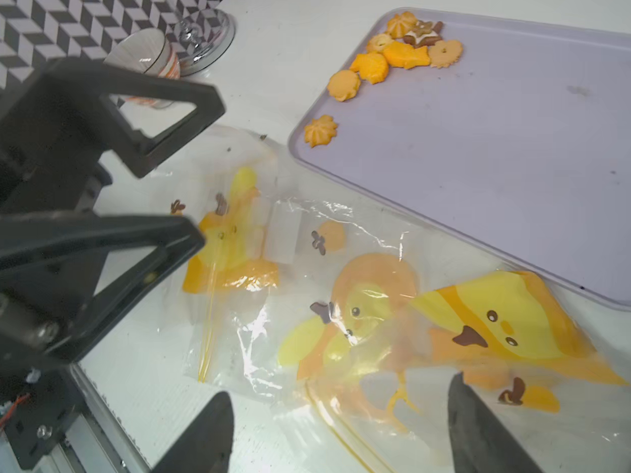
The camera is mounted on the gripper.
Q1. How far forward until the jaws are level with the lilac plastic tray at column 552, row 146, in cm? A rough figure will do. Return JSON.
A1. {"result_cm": 26}

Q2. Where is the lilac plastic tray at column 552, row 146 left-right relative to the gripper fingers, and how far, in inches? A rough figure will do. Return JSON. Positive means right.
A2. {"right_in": 9}

